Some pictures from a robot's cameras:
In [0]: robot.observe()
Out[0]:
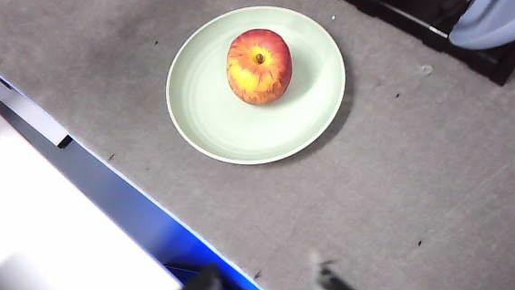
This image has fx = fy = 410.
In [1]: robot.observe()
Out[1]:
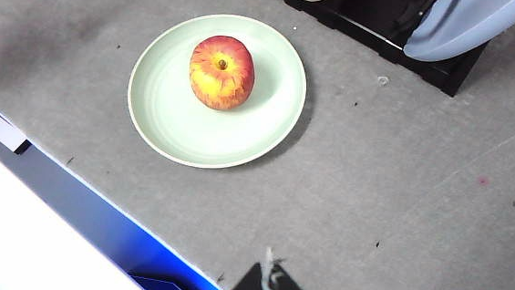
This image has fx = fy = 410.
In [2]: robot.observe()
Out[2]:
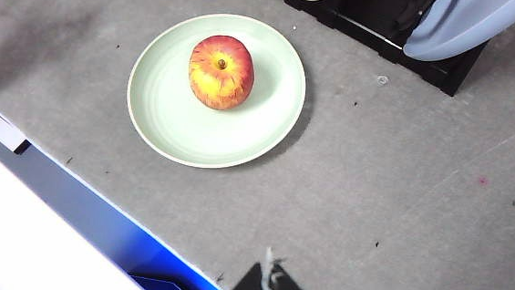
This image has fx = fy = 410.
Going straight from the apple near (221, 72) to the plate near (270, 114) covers 7.6 cm.
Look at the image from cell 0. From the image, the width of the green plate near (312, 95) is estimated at 19.8 cm.
